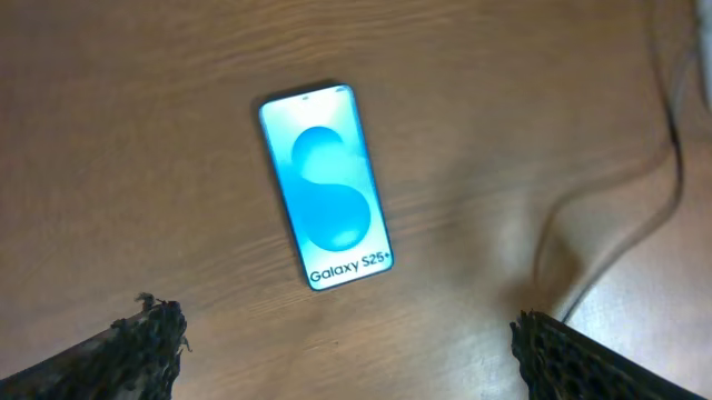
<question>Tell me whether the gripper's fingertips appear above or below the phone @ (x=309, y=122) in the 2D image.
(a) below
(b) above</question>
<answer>(a) below</answer>
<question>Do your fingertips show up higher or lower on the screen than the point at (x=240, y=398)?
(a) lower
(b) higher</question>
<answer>(b) higher</answer>
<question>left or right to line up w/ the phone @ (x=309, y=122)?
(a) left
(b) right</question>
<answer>(a) left</answer>
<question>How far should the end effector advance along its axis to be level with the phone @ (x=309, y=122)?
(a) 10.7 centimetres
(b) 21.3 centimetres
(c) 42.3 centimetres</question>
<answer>(b) 21.3 centimetres</answer>
